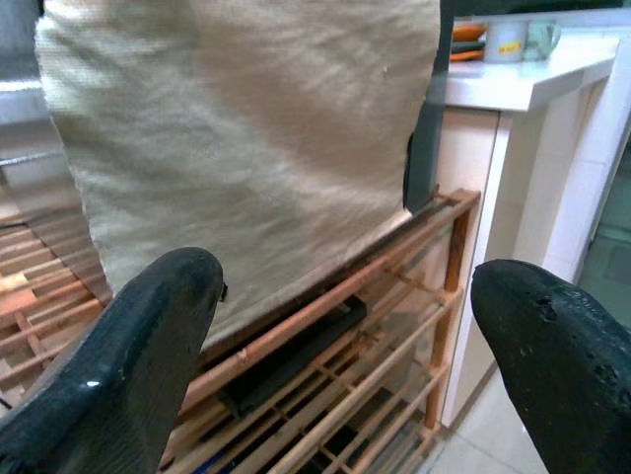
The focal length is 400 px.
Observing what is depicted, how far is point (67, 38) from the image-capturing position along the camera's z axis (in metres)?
0.20

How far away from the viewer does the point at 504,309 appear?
0.281ft

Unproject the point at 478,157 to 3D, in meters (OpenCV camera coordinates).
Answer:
(0.259, -0.117, 0.624)

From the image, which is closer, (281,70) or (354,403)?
(281,70)

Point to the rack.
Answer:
(394, 297)

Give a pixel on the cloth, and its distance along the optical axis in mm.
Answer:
(247, 129), 274 mm

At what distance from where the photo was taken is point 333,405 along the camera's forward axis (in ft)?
1.75

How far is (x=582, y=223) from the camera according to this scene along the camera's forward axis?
3.367 feet

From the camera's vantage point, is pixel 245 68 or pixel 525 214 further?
pixel 525 214

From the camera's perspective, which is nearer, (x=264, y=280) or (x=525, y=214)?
(x=264, y=280)

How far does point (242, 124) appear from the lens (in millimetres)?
269

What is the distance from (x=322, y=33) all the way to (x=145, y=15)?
130 mm

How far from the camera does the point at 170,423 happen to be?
77 mm

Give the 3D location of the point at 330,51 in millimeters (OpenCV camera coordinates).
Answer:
(13, -137, 303)

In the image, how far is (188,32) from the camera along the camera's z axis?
22.5cm

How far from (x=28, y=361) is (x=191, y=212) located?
212 mm

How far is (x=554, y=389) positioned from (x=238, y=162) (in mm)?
238

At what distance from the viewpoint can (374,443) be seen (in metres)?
0.67

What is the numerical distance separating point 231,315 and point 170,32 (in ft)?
0.65
